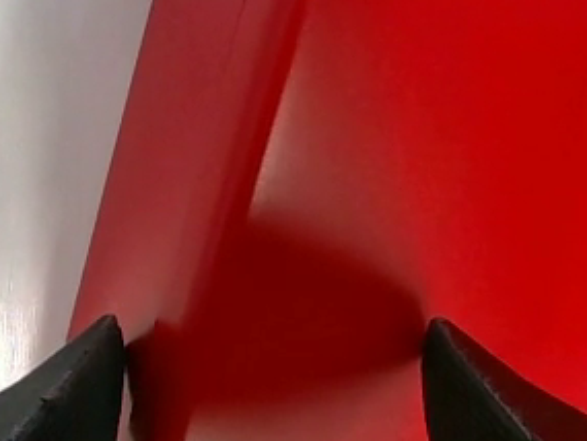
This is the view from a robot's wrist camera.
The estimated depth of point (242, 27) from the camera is 13 centimetres.
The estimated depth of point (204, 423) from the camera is 13 centimetres.
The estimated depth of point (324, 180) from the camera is 13 centimetres.
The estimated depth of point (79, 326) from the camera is 18 centimetres.
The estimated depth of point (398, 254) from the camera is 14 centimetres.
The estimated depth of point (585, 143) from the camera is 15 centimetres.
